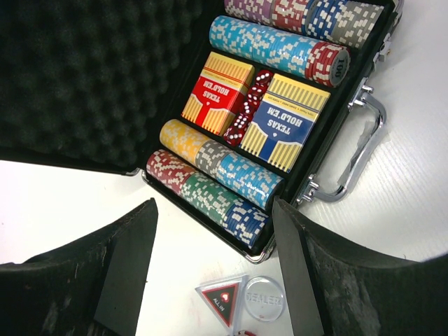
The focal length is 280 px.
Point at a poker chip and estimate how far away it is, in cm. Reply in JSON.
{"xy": [287, 52], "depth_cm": 28.4}
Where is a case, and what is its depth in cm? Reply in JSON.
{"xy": [96, 73], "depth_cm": 28.6}
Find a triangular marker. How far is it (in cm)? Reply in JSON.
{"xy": [221, 295], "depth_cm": 33.3}
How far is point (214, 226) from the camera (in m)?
0.318
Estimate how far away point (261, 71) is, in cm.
31.8
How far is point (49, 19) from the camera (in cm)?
23.0
